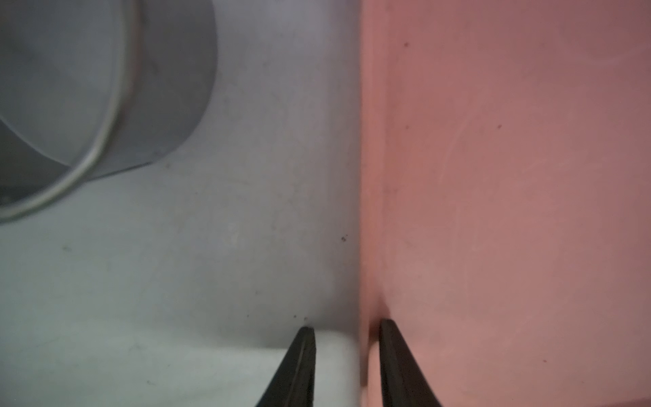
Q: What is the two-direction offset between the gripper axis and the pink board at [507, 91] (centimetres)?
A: right 5.5 / up 8.5
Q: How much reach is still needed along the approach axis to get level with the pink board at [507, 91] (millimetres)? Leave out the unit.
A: 16
